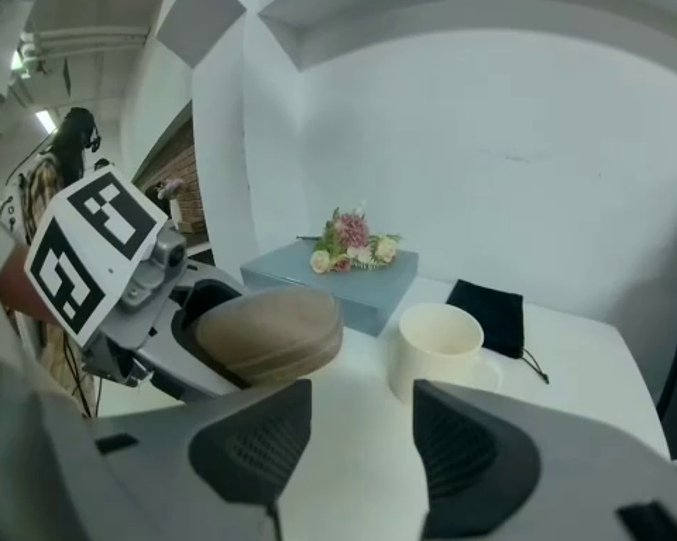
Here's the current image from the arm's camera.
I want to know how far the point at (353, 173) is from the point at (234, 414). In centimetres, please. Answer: 57.9 centimetres.
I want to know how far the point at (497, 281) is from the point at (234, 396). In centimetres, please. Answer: 52.6 centimetres.
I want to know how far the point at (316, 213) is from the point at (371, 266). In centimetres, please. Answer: 34.7 centimetres.
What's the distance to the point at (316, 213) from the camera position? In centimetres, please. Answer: 66.7 centimetres.
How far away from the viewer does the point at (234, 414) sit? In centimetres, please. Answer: 5.6 centimetres.
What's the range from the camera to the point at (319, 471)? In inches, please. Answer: 5.9 inches.
